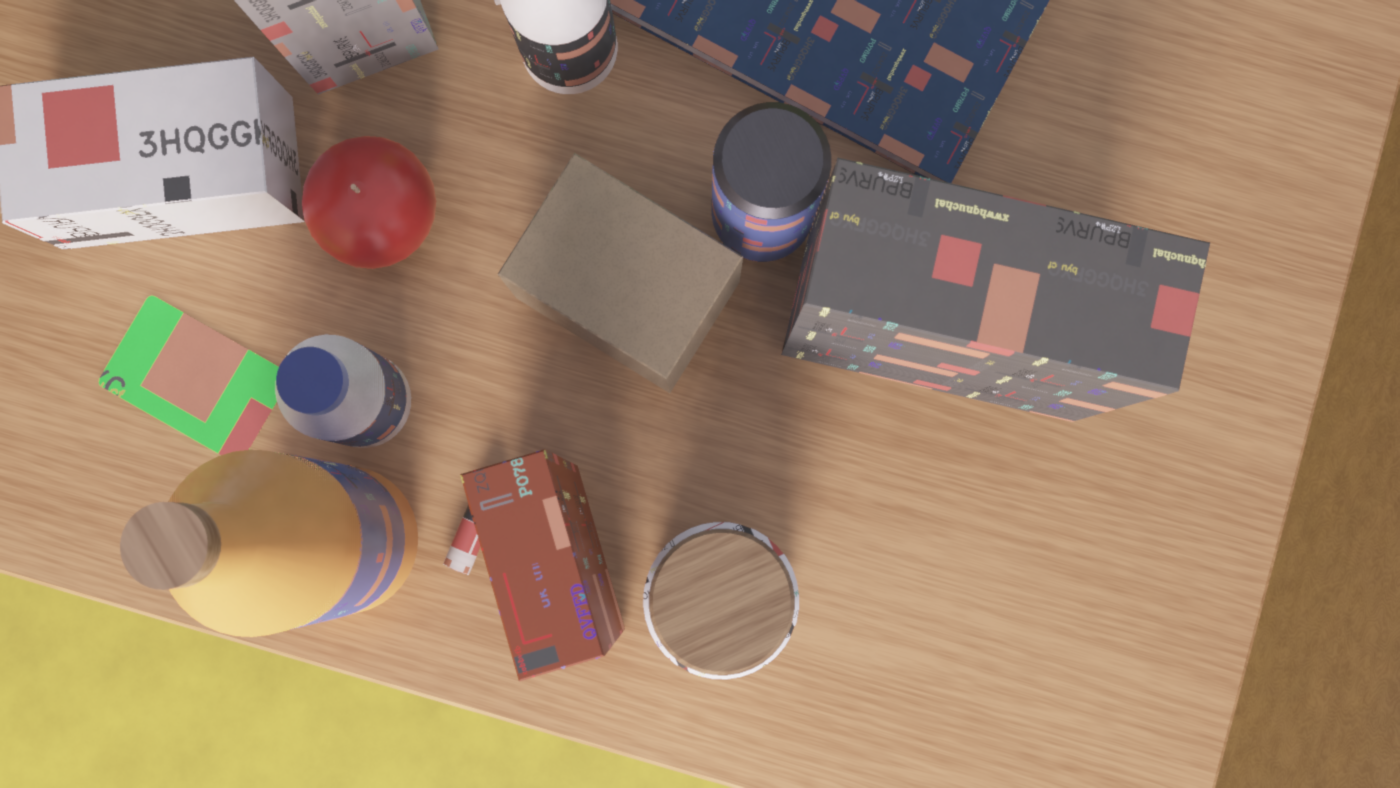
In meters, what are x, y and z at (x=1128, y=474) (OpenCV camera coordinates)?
(0.220, 0.041, 0.897)

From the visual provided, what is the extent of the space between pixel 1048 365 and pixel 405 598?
364 mm

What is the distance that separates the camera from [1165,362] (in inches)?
27.44

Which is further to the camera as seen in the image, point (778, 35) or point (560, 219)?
point (778, 35)

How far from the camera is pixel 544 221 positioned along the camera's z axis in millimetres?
819

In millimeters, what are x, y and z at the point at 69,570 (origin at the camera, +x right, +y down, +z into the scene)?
(-323, 91, 894)

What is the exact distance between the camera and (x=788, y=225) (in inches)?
31.53

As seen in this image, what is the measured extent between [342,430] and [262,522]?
0.481 feet

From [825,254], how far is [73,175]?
37.4 centimetres

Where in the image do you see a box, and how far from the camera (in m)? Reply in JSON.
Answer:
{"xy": [149, 154], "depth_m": 0.829}

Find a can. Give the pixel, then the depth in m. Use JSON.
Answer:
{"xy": [768, 180], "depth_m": 0.774}

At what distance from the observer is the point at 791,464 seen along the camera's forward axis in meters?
0.898

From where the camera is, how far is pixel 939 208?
2.303 ft

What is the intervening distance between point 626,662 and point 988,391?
0.229 m

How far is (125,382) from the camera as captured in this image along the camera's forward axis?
2.956ft

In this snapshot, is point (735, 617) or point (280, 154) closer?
point (735, 617)

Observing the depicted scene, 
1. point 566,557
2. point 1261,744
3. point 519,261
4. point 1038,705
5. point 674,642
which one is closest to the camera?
point 566,557

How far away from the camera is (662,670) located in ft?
2.921

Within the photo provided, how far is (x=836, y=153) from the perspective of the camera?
91.1 centimetres
